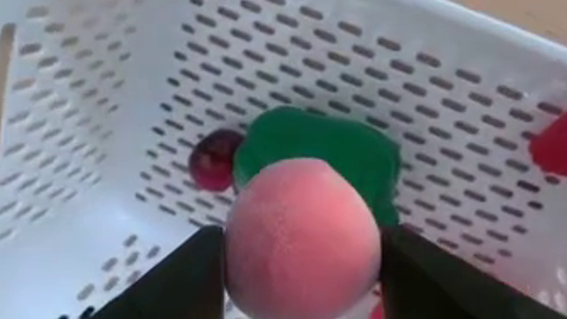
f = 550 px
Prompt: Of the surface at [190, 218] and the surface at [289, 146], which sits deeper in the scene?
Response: The surface at [190, 218], I'd say.

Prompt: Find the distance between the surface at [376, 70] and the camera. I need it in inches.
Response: It's 7.8 inches away.

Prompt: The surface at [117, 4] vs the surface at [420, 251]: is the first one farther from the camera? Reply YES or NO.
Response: YES.

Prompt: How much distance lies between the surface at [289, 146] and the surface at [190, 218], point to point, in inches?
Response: It's about 3.0 inches.

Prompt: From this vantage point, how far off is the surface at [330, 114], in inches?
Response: 8.1 inches or so.

